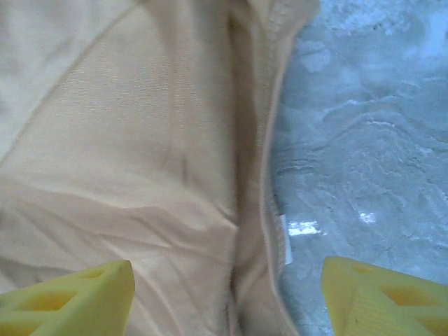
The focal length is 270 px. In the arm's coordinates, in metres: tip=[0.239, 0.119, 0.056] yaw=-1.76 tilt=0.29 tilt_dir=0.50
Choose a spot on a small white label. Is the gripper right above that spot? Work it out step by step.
Small white label: at (286, 241)
Where the gripper would land: (244, 219)
Offset right in the image ≈ 0.021 m
Offset up in the image ≈ -0.011 m
Image right, in the arm's axes = (cos(yaw), sin(yaw)) = (cos(-1.76), sin(-1.76)) = (-0.188, -0.982)
Image up, in the arm's axes = (-sin(yaw), cos(yaw)) = (0.982, -0.188)
Move = offset right · image right + offset up · image up = 0.021 · (-0.188, -0.982) + (-0.011) · (0.982, -0.188) = (-0.015, -0.019) m
New position = tip + move = (0.239, 0.119) + (-0.015, -0.019) = (0.224, 0.100) m
Distance to move = √((-0.015)² + (-0.019)²) = 0.024 m
Lined up (within 0.02 m)? 0.024 ≥ 0.02, so no
